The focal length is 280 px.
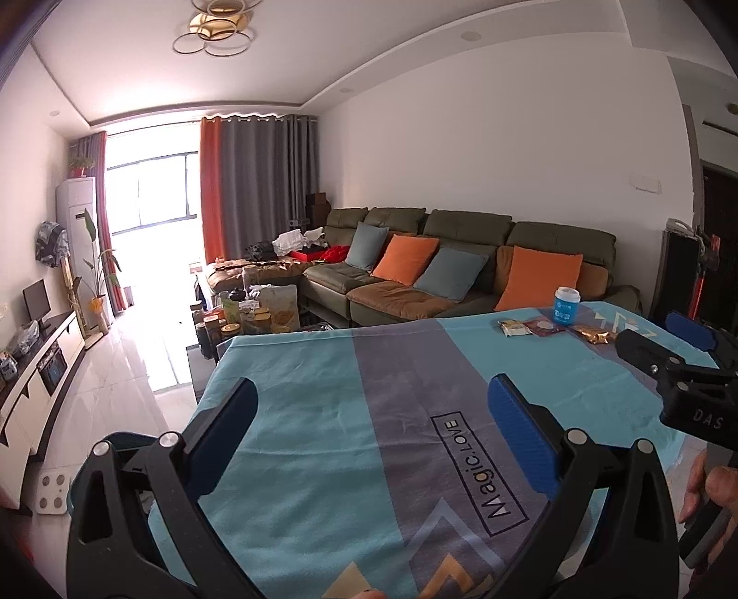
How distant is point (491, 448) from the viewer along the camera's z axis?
0.804 feet

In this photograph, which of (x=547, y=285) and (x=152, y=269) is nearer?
(x=547, y=285)

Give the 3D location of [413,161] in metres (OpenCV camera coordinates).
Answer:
(0.382, -1.268, 2.396)

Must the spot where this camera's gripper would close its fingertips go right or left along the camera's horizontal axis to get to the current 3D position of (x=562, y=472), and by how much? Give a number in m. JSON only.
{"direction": "right", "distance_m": 0.053}

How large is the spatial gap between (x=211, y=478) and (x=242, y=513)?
0.578 feet

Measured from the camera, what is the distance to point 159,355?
69.26 inches

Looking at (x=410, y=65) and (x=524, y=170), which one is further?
(x=410, y=65)

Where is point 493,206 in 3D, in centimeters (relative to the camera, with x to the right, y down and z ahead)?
(89.5, -67.5, 187.7)

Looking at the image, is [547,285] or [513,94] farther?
[513,94]

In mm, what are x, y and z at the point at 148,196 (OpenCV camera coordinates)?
(-3205, -1464, 2915)

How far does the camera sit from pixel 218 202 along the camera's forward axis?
3.035 m

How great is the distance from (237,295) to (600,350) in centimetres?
165.8

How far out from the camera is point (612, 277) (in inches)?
45.76

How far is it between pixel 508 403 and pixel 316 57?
9.652 feet

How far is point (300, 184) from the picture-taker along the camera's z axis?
3652mm

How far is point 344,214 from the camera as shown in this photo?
3007 millimetres

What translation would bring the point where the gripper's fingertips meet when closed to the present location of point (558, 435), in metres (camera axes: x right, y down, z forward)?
(0.057, 0.007, -0.066)

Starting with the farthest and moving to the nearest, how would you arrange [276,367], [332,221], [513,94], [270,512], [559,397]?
[332,221] → [513,94] → [276,367] → [559,397] → [270,512]

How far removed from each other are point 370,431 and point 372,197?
2.928 meters

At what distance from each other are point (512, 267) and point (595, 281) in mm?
496

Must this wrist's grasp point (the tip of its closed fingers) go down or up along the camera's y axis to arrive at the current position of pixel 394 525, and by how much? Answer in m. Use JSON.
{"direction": "down", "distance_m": 0.146}

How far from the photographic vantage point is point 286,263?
8.367 feet

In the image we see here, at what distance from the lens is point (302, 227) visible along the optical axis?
11.652ft

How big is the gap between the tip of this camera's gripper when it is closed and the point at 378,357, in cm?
30.6

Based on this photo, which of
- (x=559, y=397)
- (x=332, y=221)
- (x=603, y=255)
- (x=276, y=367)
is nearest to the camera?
(x=559, y=397)

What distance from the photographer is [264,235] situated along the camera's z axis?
3.548 meters

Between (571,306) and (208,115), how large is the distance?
4.014m
